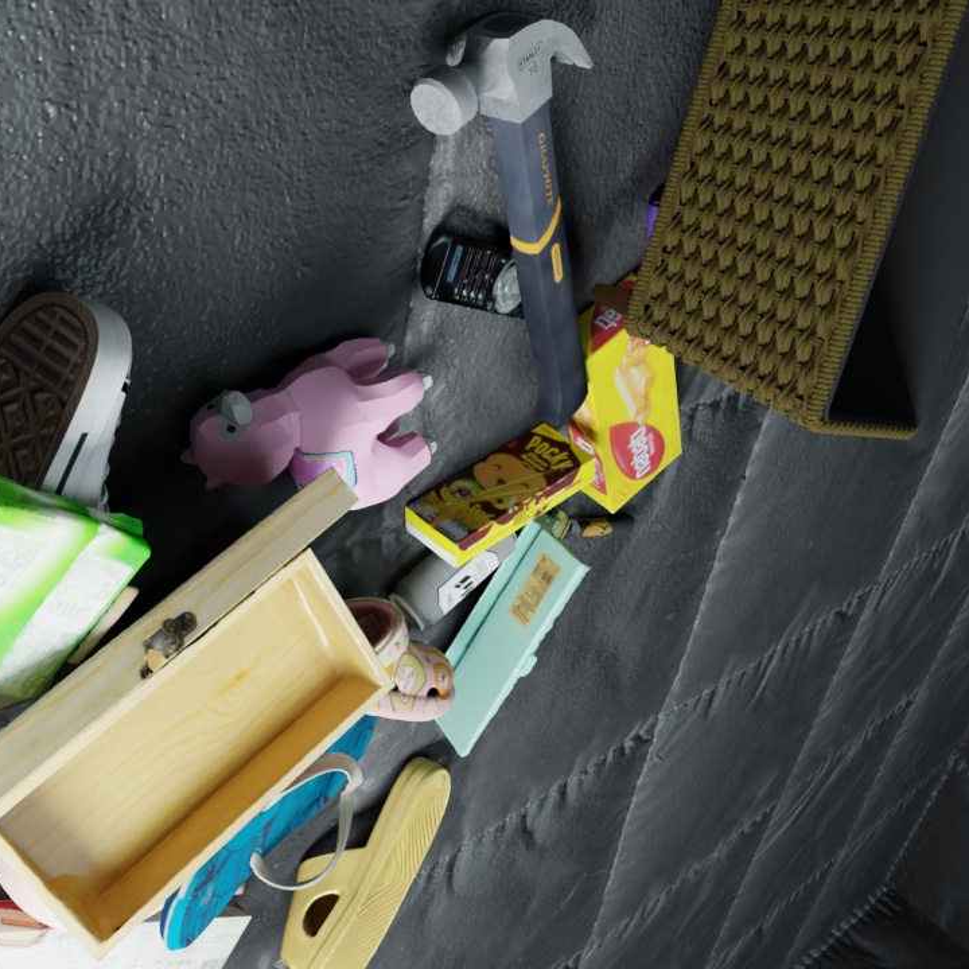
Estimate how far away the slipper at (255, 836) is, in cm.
90.7
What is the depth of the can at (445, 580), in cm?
98.4
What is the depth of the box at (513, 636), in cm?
101.9
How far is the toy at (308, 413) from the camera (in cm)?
77.2
